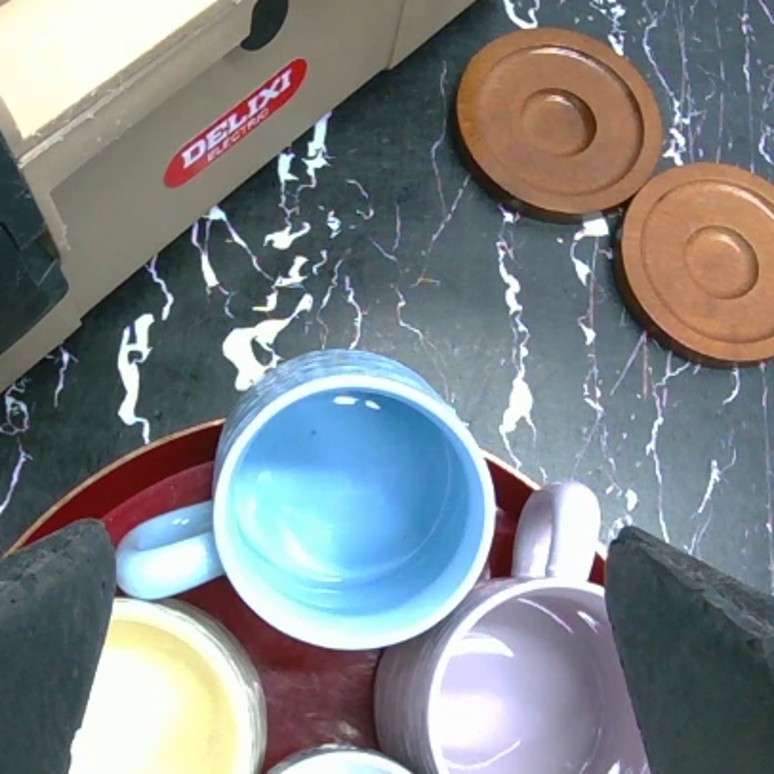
From the mauve mug at [506, 719], the spot where the wooden coaster at [719, 265] is lies, in the camera's frame, 12.2 cm to the right, 20.1 cm up and 8.2 cm forward.
Which way the light blue mug at [342, 523] moves to reach the wooden coaster at [719, 265], left or right in the image: right.
The vertical direction in the picture that takes the light blue mug at [342, 523] to the wooden coaster at [719, 265] is up.
